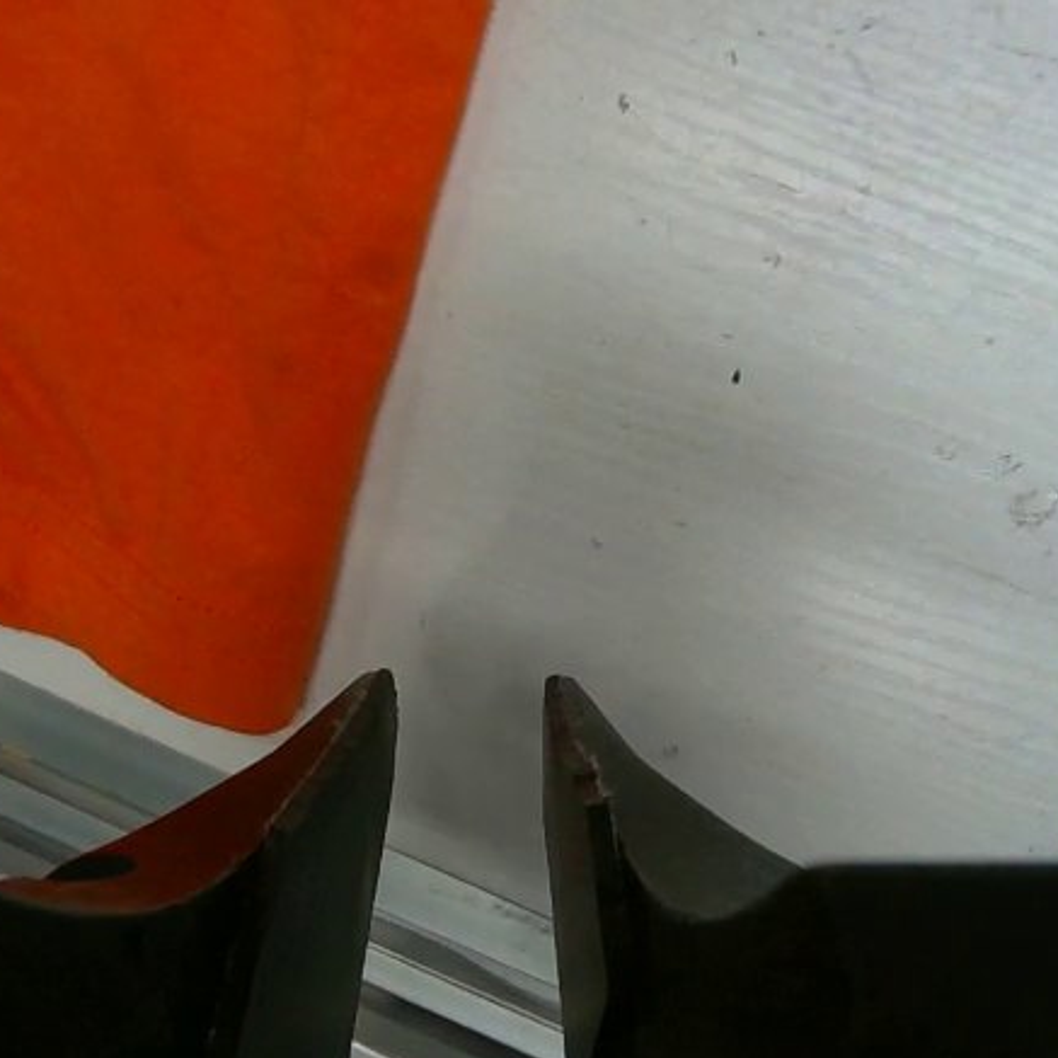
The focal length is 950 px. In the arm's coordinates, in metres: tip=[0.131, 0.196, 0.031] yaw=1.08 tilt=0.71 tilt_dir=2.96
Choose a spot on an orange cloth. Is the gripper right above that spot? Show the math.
Orange cloth: at (78, 255)
Where the gripper would land: (496, 669)
Gap right in the picture ≈ -0.071 m
Gap up in the picture ≈ 0.070 m
Picture right, in the arm's axes = (cos(yaw), sin(yaw)) = (cos(1.08), sin(1.08)) = (0.471, 0.882)
Picture up, in the arm's axes = (-sin(yaw), cos(yaw)) = (-0.882, 0.471)
Move = gap right * picture right + gap up * picture up = -0.071 * (0.471, 0.882) + 0.070 * (-0.882, 0.471) = (-0.095, -0.030) m
New position = tip + move = (0.131, 0.196) + (-0.095, -0.030) = (0.036, 0.166) m
Distance to move = sqrt((-0.095)^2 + (-0.030)^2) = 0.100 m
Lined up (within 0.02 m)? 0.100 >= 0.02, so no
